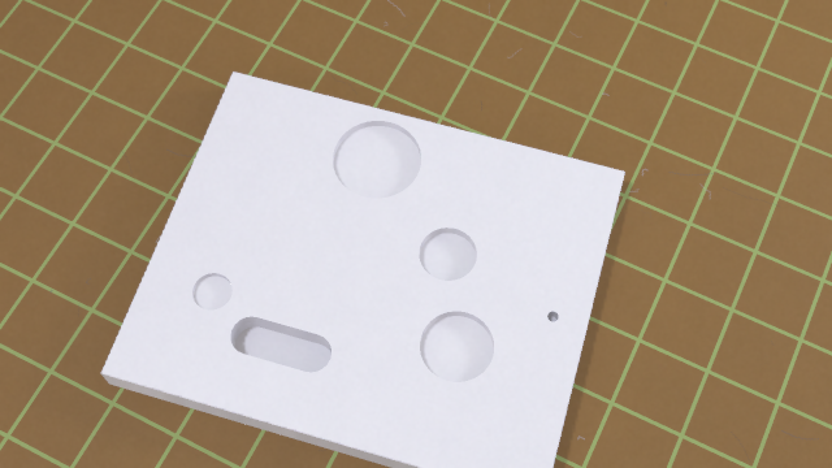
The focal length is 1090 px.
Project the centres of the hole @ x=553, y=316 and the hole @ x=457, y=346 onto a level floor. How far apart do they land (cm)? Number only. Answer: 5
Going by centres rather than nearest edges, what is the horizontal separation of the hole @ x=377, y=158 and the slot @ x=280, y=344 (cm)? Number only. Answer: 11
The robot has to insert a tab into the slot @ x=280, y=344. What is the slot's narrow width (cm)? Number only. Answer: 2
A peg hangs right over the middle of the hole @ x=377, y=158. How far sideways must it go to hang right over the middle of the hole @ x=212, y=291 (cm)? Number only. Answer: 11
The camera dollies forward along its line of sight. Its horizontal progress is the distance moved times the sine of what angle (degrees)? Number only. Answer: 25
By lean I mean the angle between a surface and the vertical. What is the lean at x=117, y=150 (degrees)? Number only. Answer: 90
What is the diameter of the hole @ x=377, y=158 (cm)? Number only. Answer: 5
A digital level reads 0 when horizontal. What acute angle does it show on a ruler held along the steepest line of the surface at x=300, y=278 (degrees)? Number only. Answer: 0
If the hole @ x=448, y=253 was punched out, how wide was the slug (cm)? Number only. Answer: 3
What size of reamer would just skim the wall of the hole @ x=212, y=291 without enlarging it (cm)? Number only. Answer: 2
